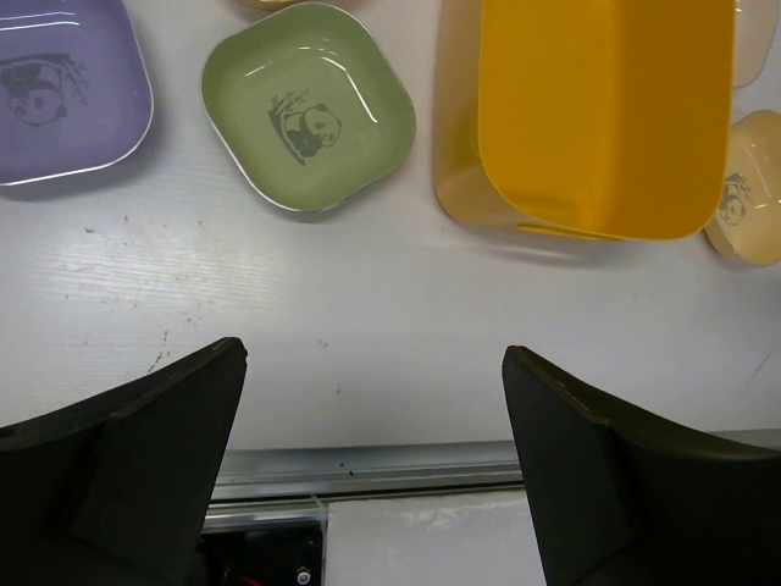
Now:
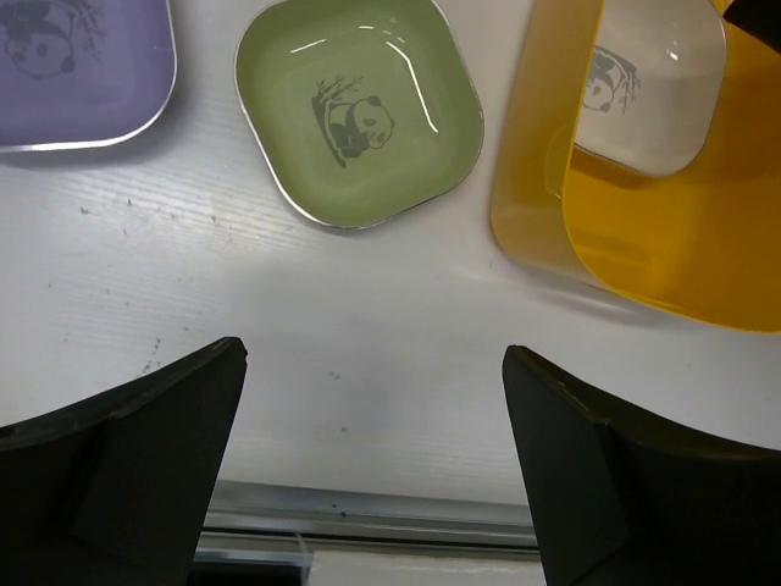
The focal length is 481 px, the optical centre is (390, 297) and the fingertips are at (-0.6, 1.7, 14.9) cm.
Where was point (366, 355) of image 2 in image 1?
[348, 323]
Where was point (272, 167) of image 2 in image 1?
[244, 170]
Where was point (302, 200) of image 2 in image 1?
[272, 194]
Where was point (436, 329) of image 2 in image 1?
[404, 292]
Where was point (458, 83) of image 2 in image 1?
[388, 81]
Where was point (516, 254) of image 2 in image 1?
[464, 219]
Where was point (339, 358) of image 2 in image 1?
[325, 327]
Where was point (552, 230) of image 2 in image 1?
[488, 189]
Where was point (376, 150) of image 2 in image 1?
[329, 148]
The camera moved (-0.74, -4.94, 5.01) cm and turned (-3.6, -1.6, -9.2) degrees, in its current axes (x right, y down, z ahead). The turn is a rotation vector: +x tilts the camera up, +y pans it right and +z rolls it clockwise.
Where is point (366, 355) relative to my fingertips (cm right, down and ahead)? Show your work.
In image 1: (348, 323)
Lens distortion: small
With the camera's turn undone = (348, 323) rotated by (3.6, 1.6, 9.2) degrees = (360, 287)
Parallax in y = 287 - 355 = -68 px
Pixels from centre = 287 - 297 = -10 px
Depth = (focal length · move down - pixels from centre · move ahead) / parallax = (481 · (-4.94) - (-10) · 5.01) / (-68) = (-2376.14 - (-50.1)) / (-68) = -2326.04 / (-68) = 34.2 cm
Right of the camera = (x - centre x) · depth / focal length = (366 - 390) · 34.2 / 481 = -1.7 cm
Down from the camera = (y - centre y) · depth / focal length = (355 - 297) · 34.2 / 481 = 4.1 cm
From the fingertips = (right, down, depth) - fingertips = (-1.7, 4.1, 34.2) - (-0.6, 1.7, 14.9) = (-1.1, 2.4, 19.3) cm
Would closing now pinch that exact spot? no
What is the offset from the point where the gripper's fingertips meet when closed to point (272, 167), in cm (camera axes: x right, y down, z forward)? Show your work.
In image 1: (244, 170)
Lens distortion: small
With the camera's turn undone = (244, 170) rotated by (3.6, 1.6, 9.2) degrees = (281, 117)
Parallax in y = 117 - 167 = -50 px
Pixels from centre = 117 - 297 = -180 px
Depth = (focal length · move down - pixels from centre · move ahead) / parallax = (481 · (-4.94) - (-180) · 5.01) / (-50) = (-2376.14 - (-901.8)) / (-50) = -1474.34 / (-50) = 29.5 cm
Right of the camera = (x - centre x) · depth / focal length = (272 - 390) · 29.5 / 481 = -7.2 cm
Down from the camera = (y - centre y) · depth / focal length = (167 - 297) · 29.5 / 481 = -8.0 cm
From the fingertips = (right, down, depth) - fingertips = (-7.2, -8.0, 29.5) - (-0.6, 1.7, 14.9) = (-6.6, -9.7, 14.6) cm
Would closing now pinch that exact spot? no
